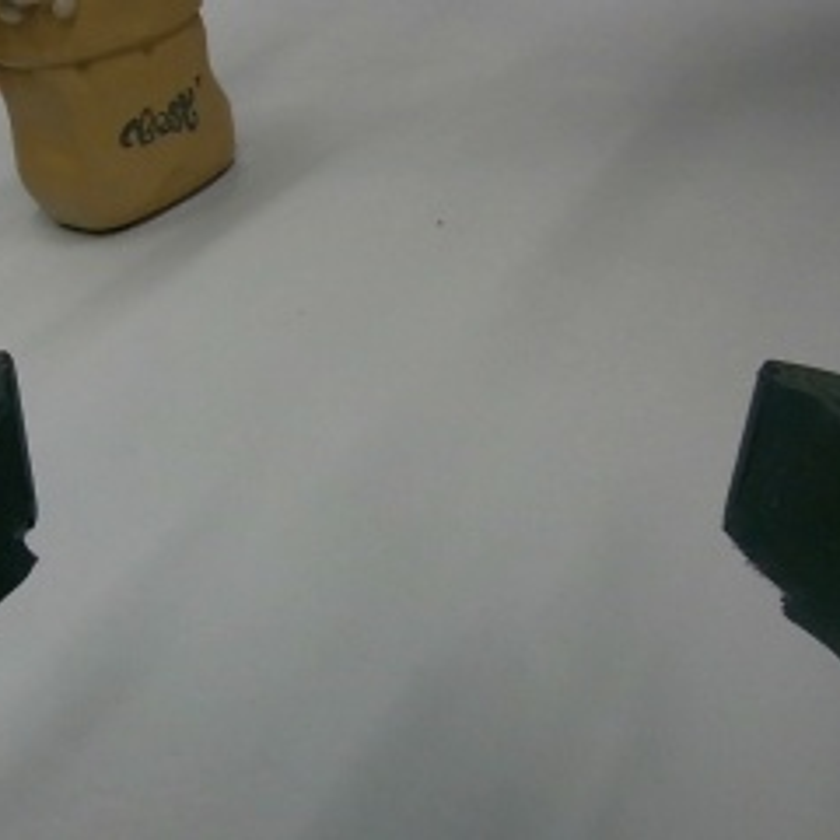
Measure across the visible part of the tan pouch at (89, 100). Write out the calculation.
Real span ≈ 7.1 cm
Endpoints: (13, 124), (207, 64)
Apparent span = √((207 - 13)² + (124 - 64)²) = 203 px
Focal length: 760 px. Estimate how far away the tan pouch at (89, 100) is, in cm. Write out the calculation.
Depth = focal length × real span / apparent span = 760 × 7.1 / 203 = 26.6 cm
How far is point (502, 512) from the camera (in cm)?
16.4
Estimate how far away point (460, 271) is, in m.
0.23
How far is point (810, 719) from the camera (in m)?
0.12
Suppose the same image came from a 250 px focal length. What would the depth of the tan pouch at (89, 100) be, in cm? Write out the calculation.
Depth = focal length × real span / apparent span = 250 × 7.1 / 203 = 8.7 cm
